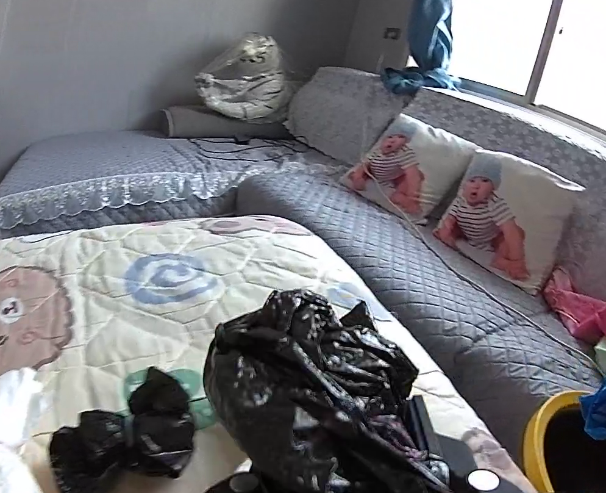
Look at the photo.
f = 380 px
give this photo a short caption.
black plastic bags over a cartoon-print quilt, beside a grey quilted sofa with two baby-photo pillows.
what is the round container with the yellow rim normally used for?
it looks like a bin, which is normally used for holding trash.
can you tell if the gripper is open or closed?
no, the black plastic in front of it hides the jaws, so i can't tell.
i need the depth for the big crumpled black plastic bag at (337, 393)
[cm]
8.0
From this vantage point, how far off is the spot at pixel (469, 82)? [cm]
173.7
